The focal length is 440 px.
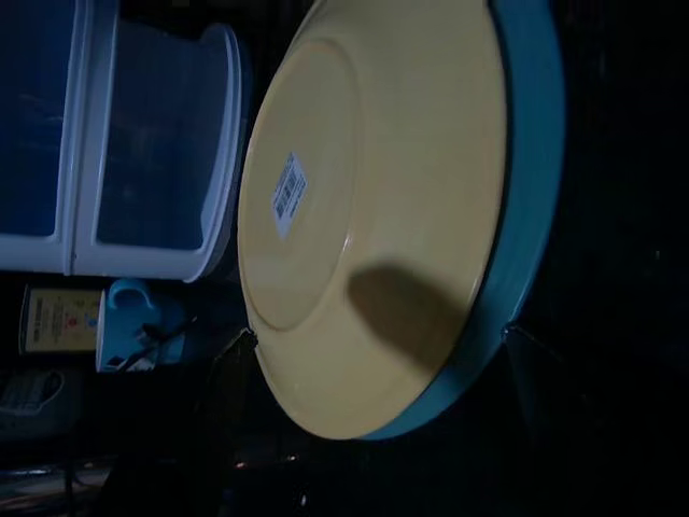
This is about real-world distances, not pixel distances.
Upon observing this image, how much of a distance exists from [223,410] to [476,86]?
0.097 m

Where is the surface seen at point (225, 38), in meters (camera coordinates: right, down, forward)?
(-0.097, -0.175, 0.349)

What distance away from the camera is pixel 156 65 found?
41.9cm

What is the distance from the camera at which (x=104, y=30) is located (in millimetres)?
290

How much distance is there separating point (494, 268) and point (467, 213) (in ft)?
0.051

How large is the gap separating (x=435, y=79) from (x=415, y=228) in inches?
1.70

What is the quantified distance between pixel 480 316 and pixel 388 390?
0.040 m

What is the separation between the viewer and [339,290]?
15.9cm

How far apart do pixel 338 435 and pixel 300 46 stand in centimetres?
17.6

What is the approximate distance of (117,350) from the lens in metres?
0.431

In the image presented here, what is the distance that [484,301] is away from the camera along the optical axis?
0.350ft

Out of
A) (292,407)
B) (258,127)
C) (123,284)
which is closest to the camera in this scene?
(292,407)

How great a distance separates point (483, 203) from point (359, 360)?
6.7cm

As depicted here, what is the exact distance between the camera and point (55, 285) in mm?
483

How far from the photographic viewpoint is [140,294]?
448 mm

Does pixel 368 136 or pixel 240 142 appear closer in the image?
pixel 368 136

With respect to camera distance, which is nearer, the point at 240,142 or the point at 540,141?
the point at 540,141

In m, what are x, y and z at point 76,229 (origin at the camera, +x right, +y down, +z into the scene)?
(-0.191, -0.020, 0.310)

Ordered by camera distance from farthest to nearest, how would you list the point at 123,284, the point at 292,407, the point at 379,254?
the point at 123,284, the point at 292,407, the point at 379,254

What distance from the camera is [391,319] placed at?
5.23 inches

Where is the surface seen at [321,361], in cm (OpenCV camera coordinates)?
(-1.0, 3.9, 16.8)

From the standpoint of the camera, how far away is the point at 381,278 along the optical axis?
14.0 cm

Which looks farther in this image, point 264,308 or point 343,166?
point 264,308
